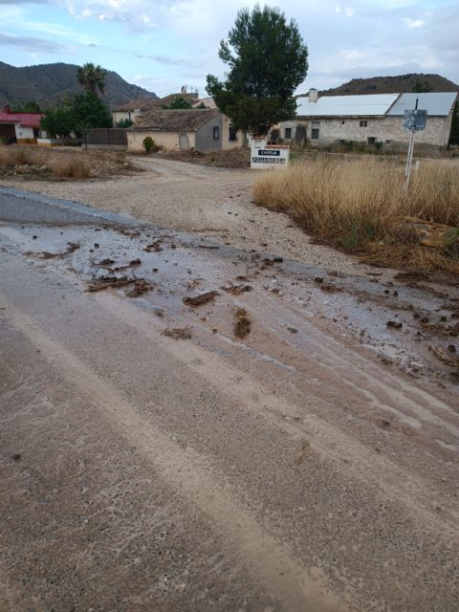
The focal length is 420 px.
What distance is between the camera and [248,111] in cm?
2695

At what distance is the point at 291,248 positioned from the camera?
7.25 meters

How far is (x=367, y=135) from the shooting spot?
38531 mm

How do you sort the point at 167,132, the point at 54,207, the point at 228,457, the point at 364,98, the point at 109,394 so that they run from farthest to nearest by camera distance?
the point at 364,98, the point at 167,132, the point at 54,207, the point at 109,394, the point at 228,457

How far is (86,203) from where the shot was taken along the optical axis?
10969mm

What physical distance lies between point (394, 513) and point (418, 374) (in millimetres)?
1563

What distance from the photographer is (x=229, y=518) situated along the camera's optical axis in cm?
210

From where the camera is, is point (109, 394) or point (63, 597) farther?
point (109, 394)

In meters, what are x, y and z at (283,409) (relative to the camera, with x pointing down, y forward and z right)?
(0.73, 2.94, 0.38)

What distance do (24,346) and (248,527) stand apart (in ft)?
8.58

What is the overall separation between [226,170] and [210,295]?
1851 cm

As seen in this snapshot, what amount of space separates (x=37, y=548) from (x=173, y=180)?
1652 cm

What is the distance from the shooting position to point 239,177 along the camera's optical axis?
62.1ft

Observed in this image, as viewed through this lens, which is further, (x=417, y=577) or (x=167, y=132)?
(x=167, y=132)

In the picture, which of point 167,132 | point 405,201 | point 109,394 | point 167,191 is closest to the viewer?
point 109,394

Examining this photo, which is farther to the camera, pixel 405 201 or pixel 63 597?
pixel 405 201

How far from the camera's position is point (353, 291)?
5309mm

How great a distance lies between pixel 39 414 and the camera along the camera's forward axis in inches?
111

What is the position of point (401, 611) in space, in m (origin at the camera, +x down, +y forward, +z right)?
(1.24, 1.70, 0.70)

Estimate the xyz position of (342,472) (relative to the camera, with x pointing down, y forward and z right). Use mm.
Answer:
(959, 2402, 651)

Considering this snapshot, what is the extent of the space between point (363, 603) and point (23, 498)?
171 centimetres

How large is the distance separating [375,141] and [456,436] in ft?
133

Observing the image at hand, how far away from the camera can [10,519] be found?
2.06 metres
